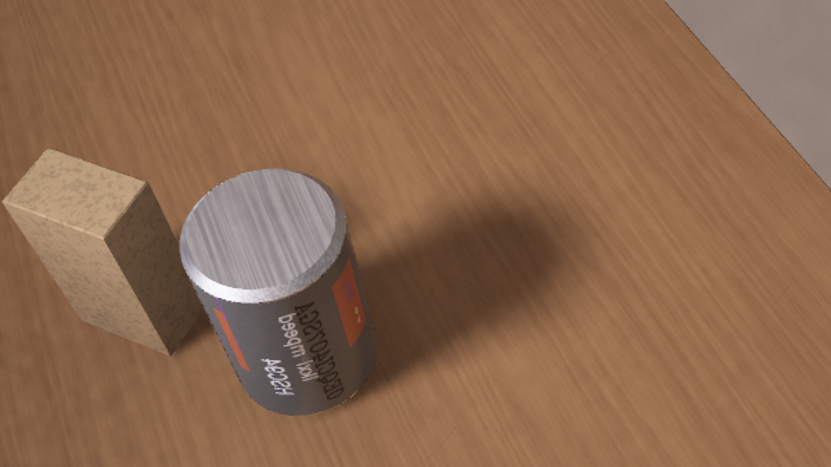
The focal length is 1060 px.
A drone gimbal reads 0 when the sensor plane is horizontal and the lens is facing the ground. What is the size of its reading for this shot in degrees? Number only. 38
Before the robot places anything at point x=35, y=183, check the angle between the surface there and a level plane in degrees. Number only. 0
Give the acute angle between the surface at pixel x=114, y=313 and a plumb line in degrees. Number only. 0
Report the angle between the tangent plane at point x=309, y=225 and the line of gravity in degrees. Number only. 90
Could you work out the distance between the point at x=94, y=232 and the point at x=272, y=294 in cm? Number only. 9.5
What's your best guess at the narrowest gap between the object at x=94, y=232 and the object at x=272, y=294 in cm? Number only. 3.0
